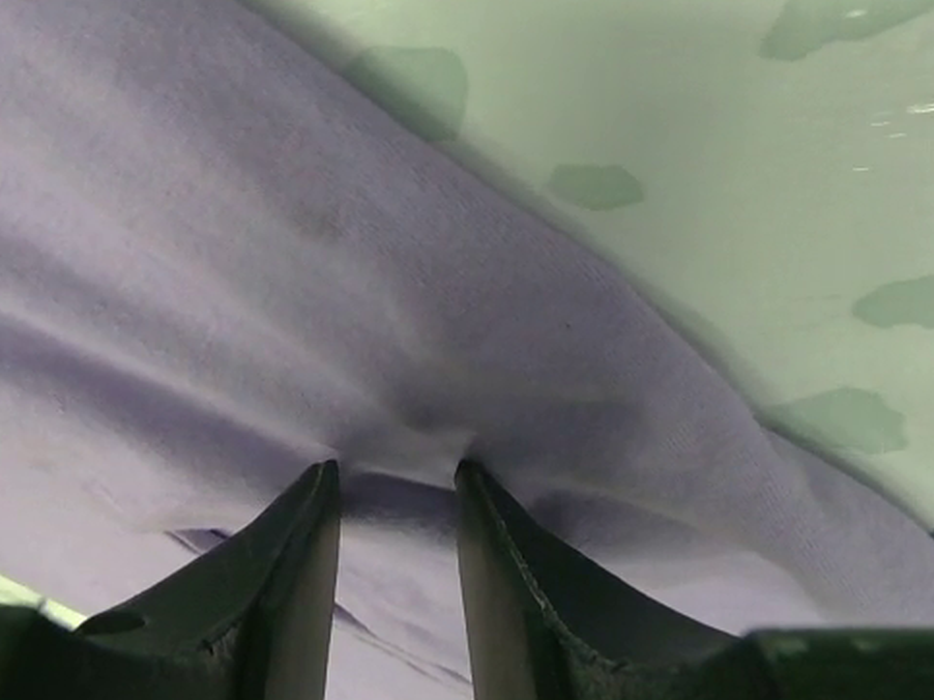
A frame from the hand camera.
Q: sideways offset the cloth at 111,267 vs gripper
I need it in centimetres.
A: left by 4.8
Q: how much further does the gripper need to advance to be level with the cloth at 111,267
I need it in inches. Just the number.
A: 0.6
